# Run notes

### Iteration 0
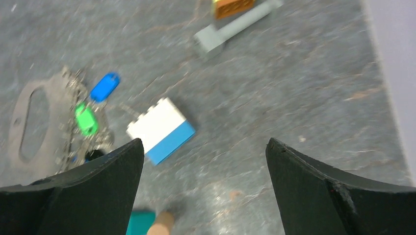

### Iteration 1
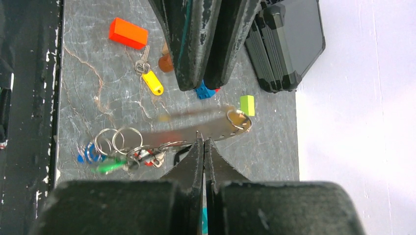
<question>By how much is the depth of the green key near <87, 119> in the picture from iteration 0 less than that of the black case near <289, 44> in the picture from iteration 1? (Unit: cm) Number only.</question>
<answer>22.2</answer>
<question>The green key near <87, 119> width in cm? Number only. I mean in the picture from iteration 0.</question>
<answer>2.6</answer>
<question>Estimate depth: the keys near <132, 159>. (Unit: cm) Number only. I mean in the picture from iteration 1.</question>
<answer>32.5</answer>
